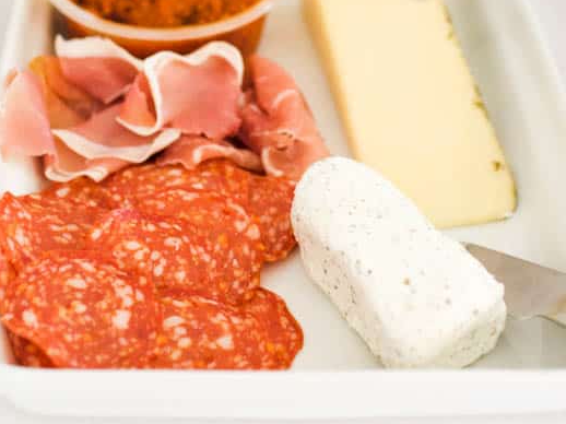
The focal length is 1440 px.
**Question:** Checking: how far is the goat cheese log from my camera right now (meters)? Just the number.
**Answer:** 0.469

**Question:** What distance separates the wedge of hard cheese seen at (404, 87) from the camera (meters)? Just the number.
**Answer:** 0.566

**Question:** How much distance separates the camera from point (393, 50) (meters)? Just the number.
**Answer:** 0.580

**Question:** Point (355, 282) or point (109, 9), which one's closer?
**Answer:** point (355, 282)

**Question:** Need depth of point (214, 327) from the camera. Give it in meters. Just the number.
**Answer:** 0.473

